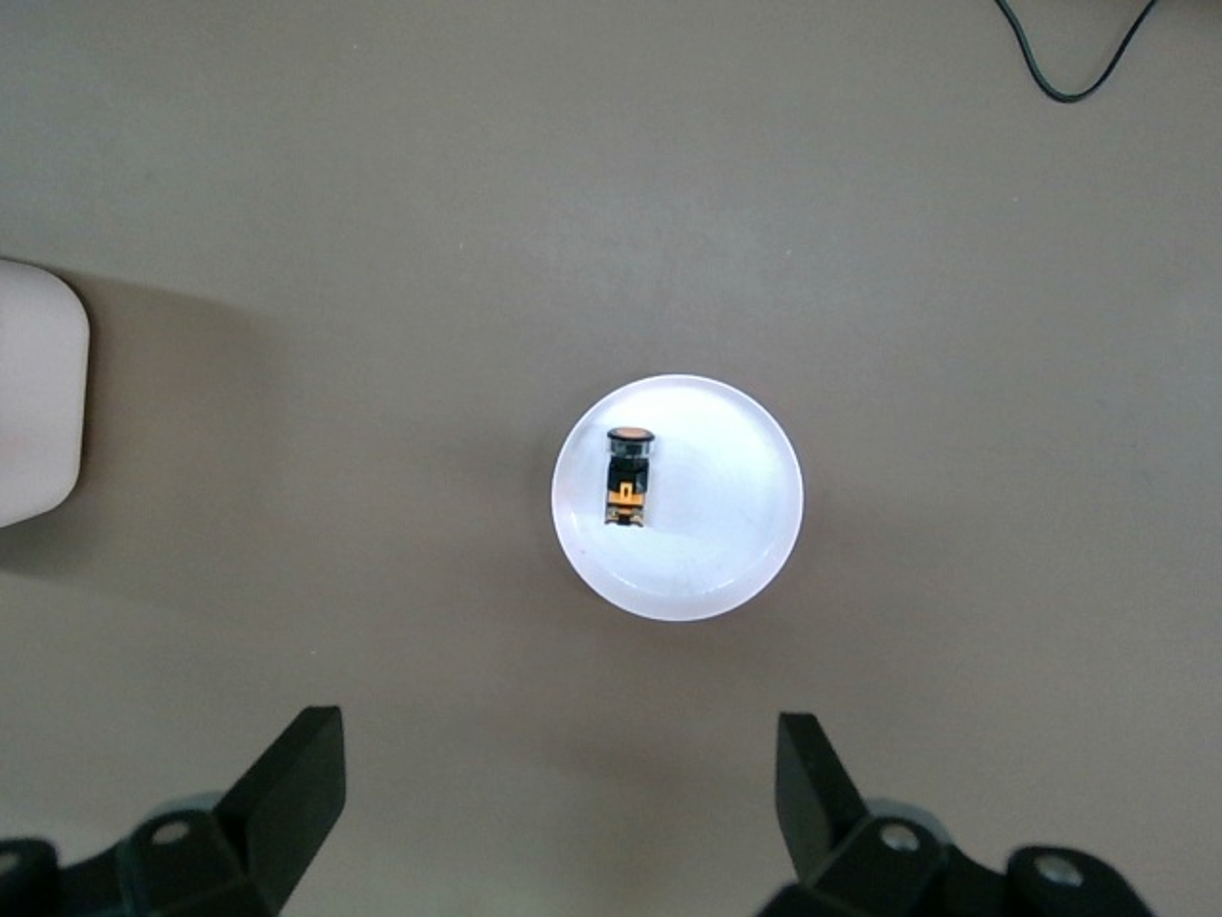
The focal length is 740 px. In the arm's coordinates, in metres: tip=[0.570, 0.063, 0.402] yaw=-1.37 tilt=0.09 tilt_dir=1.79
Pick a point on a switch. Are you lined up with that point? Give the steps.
Switch: at (629, 480)
Where the gripper would land: (641, 484)
Offset right in the picture ≈ -0.010 m
Offset up in the picture ≈ 0.003 m
Picture right, in the arm's axes = (cos(yaw), sin(yaw)) = (cos(-1.37), sin(-1.37)) = (0.199, -0.980)
Picture up, in the arm's axes = (-sin(yaw), cos(yaw)) = (0.980, 0.199)
Move = offset right * picture right + offset up * picture up = -0.010 * (0.199, -0.980) + 0.003 * (0.980, 0.199) = (0.001, 0.010) m
Goal = tip + move = (0.570, 0.063) + (0.001, 0.010) = (0.571, 0.073) m
Length of the move = sqrt(0.001^2 + 0.010^2) = 0.010 m
Lined up (within 0.02 m)? 0.010 < 0.02, so yes
